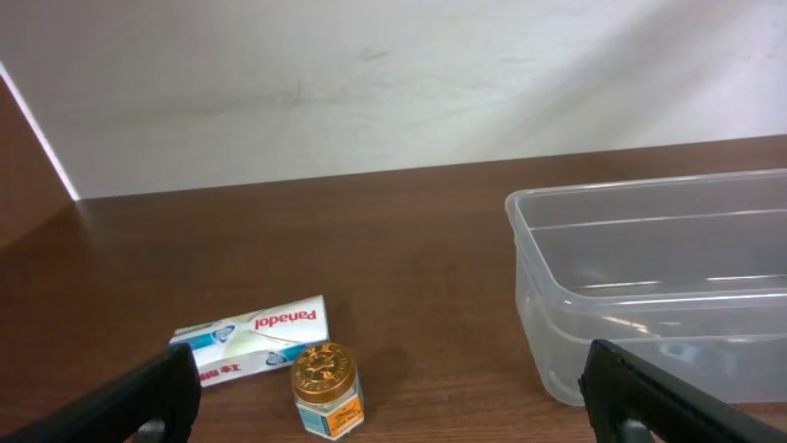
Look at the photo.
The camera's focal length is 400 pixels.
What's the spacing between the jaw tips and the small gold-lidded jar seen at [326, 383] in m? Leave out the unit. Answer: 0.157
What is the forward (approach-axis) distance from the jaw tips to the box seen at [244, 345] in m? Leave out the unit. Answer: 0.154
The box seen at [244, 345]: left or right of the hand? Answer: left
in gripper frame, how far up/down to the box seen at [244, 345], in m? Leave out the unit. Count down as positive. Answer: 0.140
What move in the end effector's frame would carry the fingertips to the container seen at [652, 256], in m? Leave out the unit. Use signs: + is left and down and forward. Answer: [-0.211, 0.096, 0.209]
